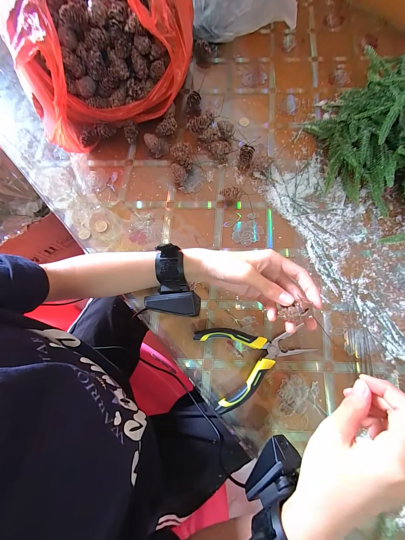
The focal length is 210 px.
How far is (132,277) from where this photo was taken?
0.911ft

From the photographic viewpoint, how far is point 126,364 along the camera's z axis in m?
0.48

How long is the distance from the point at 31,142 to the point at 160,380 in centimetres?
56.4

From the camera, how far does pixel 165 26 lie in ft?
0.94

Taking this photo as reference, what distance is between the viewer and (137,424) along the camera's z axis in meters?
0.23

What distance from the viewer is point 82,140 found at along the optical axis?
14.54 inches

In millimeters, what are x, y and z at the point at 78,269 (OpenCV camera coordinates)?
(-158, -1, 274)

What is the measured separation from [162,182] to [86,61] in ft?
0.61

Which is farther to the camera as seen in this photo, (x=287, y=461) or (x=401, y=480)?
(x=287, y=461)

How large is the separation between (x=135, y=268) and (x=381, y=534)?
42.0cm

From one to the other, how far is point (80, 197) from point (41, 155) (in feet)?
0.40

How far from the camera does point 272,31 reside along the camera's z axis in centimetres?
44.2

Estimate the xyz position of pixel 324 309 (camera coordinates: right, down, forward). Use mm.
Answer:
(177, 58, 311)

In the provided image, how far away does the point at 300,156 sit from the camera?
374mm

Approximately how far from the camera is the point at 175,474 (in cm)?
33.1

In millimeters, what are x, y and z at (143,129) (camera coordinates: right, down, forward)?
(-105, -249, 380)

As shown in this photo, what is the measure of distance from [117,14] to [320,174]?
0.36 meters

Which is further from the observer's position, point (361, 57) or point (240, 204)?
point (361, 57)

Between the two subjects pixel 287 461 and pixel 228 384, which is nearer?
pixel 287 461

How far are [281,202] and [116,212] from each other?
0.27 metres

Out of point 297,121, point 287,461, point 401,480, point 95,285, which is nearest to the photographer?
point 401,480

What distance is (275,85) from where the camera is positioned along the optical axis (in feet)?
1.35

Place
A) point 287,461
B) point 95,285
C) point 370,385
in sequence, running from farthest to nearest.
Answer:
point 95,285
point 287,461
point 370,385
